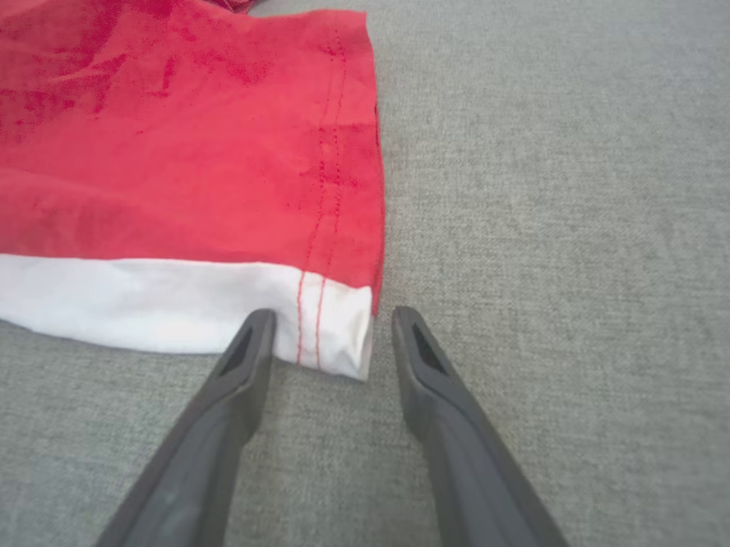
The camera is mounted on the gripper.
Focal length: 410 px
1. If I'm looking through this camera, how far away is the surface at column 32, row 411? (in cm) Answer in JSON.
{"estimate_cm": 9.6}
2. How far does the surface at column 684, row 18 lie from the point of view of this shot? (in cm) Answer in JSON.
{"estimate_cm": 19.1}
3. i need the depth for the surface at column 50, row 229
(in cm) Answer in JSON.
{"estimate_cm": 12.6}
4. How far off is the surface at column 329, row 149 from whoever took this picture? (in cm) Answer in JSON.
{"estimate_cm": 14.3}
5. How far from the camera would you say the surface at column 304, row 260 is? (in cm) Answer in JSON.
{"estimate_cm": 11.1}
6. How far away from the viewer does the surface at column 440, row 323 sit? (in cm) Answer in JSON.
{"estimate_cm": 10.2}
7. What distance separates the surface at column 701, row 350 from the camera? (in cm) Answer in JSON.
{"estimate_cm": 9.3}
